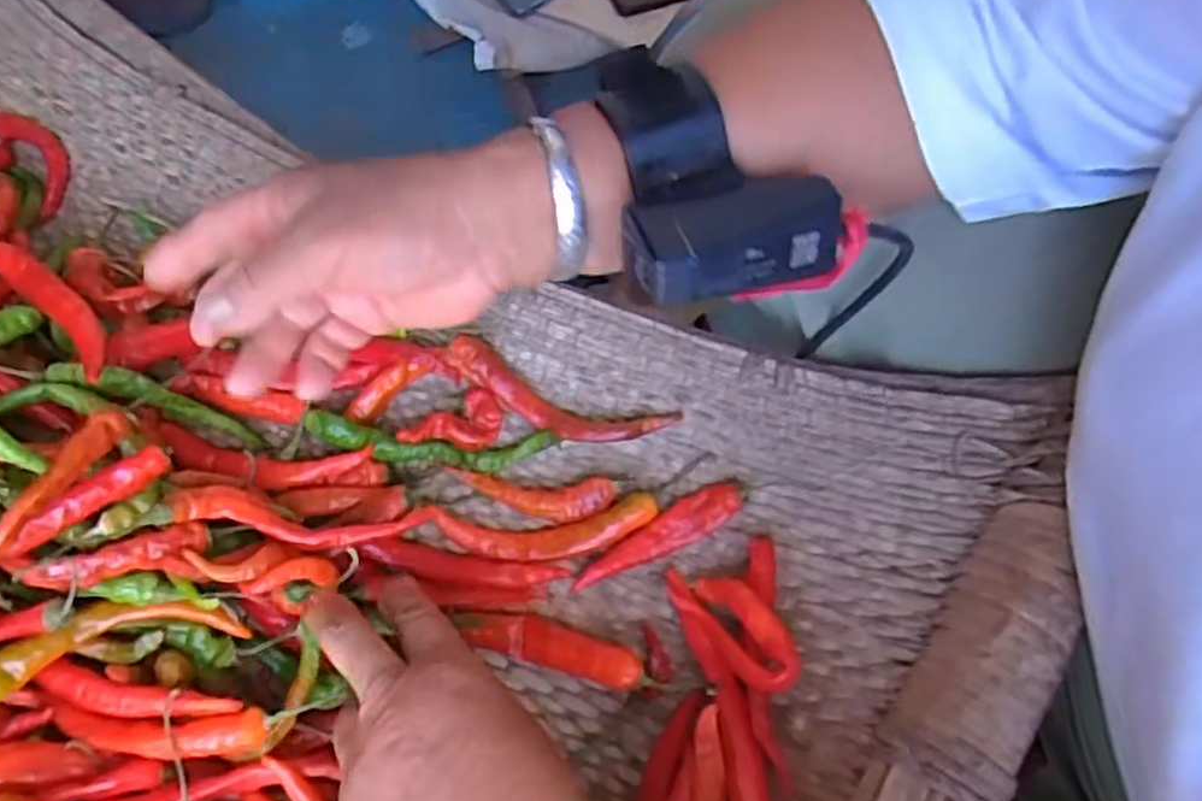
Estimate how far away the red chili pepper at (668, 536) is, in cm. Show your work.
Edges: (572, 582), (744, 493)
True size ≈ 8.6 cm
Apparent size = √((744 − 572)² + (582 − 493)²) = 194 px
Focal length ≈ 820 px
Depth = focal length × true size / apparent size = 820 × 8.6 / 194 = 36.4 cm
